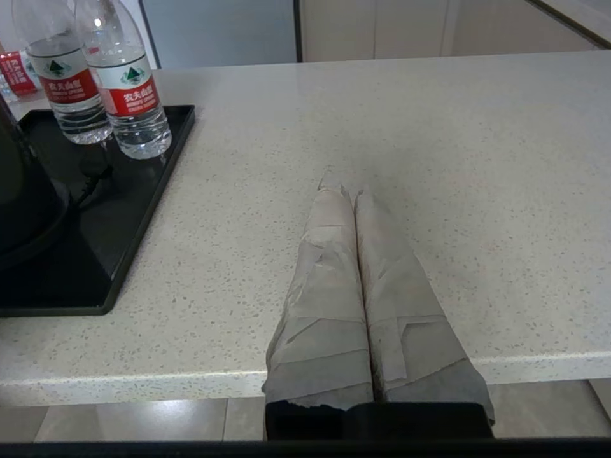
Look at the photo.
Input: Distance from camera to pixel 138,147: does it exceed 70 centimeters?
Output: no
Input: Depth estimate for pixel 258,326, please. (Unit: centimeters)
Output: 31.9 centimeters
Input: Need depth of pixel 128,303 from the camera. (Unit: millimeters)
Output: 345 millimeters
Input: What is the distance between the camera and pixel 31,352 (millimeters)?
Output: 320 millimeters
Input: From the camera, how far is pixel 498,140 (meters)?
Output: 0.477 meters
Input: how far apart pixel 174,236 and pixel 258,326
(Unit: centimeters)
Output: 13.6 centimeters
